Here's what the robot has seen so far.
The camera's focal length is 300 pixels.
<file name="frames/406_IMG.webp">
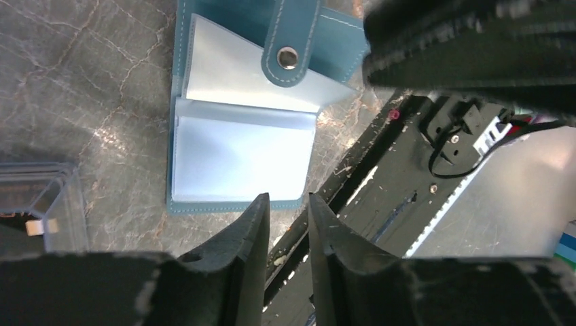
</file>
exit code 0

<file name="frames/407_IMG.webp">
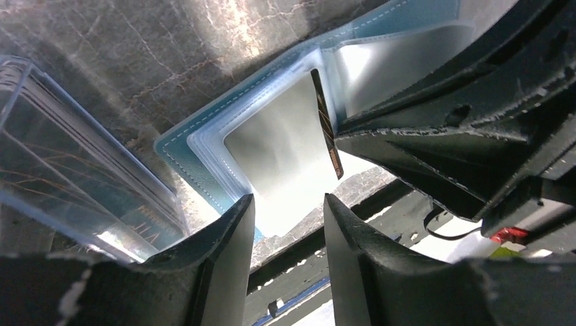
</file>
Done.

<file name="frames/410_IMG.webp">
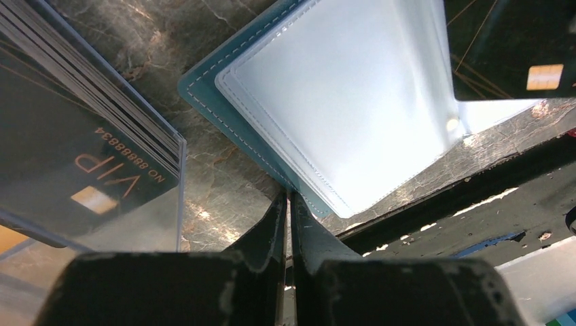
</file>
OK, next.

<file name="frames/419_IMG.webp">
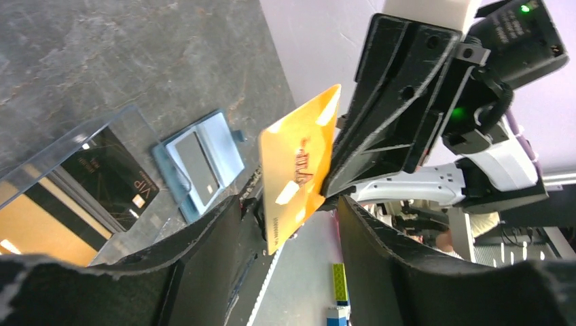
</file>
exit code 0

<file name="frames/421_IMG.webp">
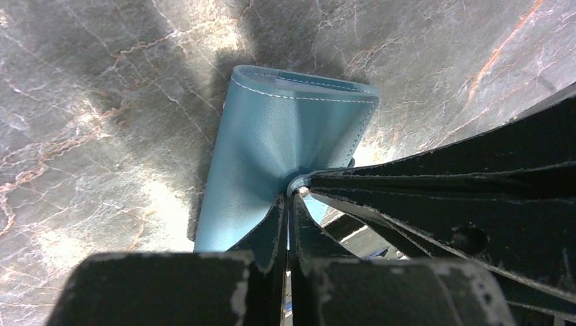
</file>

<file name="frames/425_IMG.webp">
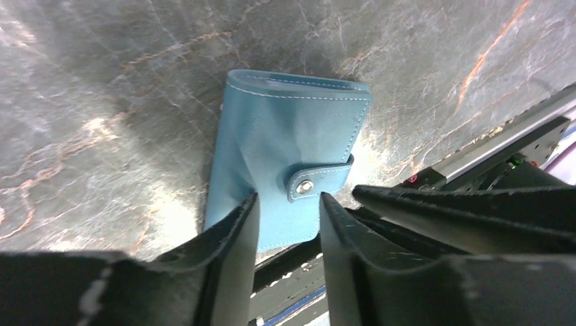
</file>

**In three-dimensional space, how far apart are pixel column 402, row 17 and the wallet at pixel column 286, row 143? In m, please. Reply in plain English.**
The estimated distance from the wallet at pixel column 286, row 143 to pixel column 402, row 17 is 0.087 metres.

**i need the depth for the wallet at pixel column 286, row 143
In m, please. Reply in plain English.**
In camera coordinates, the wallet at pixel column 286, row 143 has a depth of 0.134 metres.

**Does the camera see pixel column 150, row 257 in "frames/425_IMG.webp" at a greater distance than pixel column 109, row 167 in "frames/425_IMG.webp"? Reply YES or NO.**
YES

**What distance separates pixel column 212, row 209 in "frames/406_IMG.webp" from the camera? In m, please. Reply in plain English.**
Measured from the camera, pixel column 212, row 209 in "frames/406_IMG.webp" is 0.215 metres away.

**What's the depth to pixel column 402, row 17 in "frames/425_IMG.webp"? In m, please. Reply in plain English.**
Pixel column 402, row 17 in "frames/425_IMG.webp" sits 0.147 metres from the camera.

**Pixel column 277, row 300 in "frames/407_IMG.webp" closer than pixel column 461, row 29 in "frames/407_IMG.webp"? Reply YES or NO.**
NO

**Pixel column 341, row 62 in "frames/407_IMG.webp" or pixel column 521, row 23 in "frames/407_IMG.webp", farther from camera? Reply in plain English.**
As for pixel column 341, row 62 in "frames/407_IMG.webp" and pixel column 521, row 23 in "frames/407_IMG.webp", the farther away is pixel column 341, row 62 in "frames/407_IMG.webp".

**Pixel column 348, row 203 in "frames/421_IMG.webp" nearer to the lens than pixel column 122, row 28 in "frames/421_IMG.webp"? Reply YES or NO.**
NO

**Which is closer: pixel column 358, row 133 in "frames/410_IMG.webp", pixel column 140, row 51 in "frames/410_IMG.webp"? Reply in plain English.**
Checking pixel column 358, row 133 in "frames/410_IMG.webp" against pixel column 140, row 51 in "frames/410_IMG.webp", the one with less depth is pixel column 140, row 51 in "frames/410_IMG.webp".

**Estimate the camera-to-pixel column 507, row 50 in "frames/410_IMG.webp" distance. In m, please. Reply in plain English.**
The depth of pixel column 507, row 50 in "frames/410_IMG.webp" is 0.096 metres.

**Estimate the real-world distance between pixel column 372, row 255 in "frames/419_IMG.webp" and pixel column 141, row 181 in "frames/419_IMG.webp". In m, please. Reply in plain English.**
Straight-line distance, pixel column 372, row 255 in "frames/419_IMG.webp" to pixel column 141, row 181 in "frames/419_IMG.webp": 0.261 metres.

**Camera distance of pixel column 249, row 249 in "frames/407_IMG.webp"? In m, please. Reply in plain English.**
The estimated depth of pixel column 249, row 249 in "frames/407_IMG.webp" from the camera is 0.122 metres.

